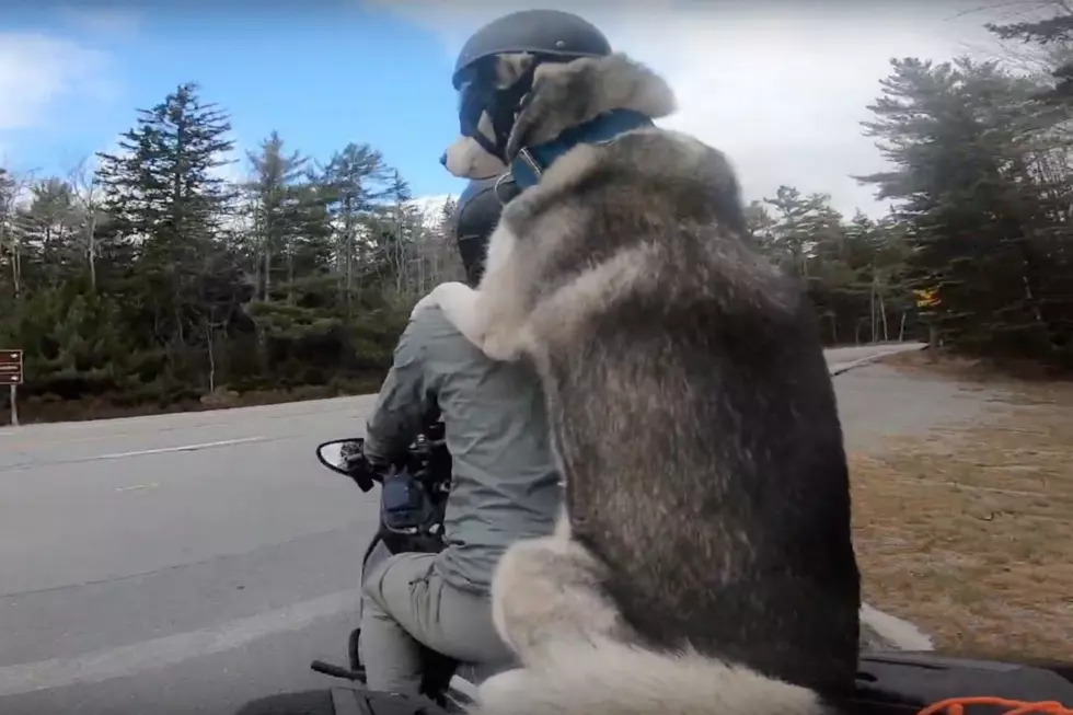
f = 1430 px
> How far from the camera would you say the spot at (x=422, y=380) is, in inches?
About 81.4 inches.
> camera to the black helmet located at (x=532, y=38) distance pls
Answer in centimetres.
About 203.1 centimetres.
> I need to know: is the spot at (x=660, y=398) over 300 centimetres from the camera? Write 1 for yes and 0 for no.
0
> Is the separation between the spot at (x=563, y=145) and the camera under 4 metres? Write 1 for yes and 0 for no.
1
